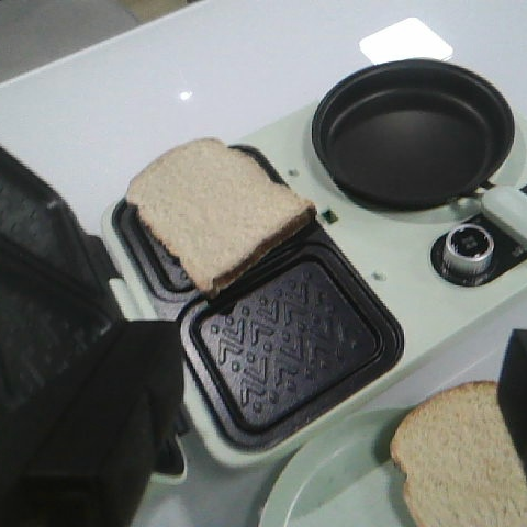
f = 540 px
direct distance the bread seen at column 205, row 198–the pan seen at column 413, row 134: 18 cm.
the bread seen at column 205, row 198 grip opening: 10 cm.
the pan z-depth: 47 cm.
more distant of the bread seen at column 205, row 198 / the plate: The bread.
